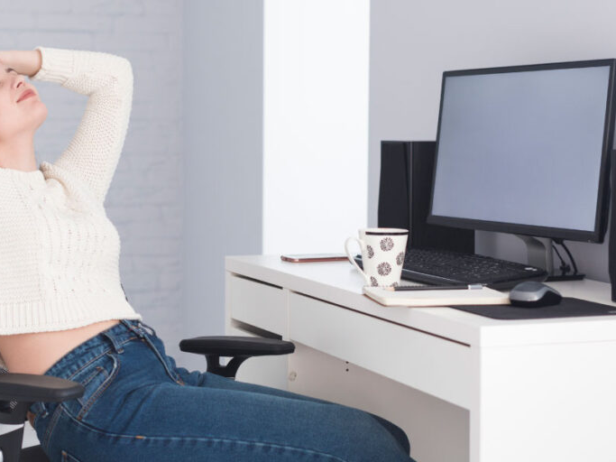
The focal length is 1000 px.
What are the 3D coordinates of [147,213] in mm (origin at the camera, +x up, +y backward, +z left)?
(70, -3954, 638)

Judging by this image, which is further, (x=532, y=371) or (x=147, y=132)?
(x=147, y=132)

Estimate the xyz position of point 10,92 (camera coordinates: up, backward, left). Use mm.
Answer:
(262, -1870, 563)

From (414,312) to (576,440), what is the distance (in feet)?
0.92

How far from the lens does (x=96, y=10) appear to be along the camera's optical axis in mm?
3839

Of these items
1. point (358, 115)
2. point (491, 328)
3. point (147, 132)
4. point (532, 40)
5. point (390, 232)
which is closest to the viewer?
point (491, 328)

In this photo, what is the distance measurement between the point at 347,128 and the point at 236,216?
19.4 inches

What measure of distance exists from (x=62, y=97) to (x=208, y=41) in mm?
610

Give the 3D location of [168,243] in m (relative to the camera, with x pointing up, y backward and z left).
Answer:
(-0.05, -4.00, 0.56)

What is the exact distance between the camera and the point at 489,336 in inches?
51.3

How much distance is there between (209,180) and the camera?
12.2 ft

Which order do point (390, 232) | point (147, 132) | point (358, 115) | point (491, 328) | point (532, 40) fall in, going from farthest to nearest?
point (147, 132) > point (358, 115) > point (532, 40) > point (390, 232) > point (491, 328)

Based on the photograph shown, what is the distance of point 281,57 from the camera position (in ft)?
10.7

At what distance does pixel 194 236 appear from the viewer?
3877 mm

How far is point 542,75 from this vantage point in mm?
1841

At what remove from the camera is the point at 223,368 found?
6.19 ft

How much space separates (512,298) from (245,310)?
0.82 meters

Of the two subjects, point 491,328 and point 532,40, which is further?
point 532,40

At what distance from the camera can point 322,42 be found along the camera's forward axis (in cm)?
331

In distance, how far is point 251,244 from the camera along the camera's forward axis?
335 centimetres

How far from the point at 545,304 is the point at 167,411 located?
580mm

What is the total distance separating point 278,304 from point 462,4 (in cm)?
86

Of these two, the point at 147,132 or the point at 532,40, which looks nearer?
the point at 532,40
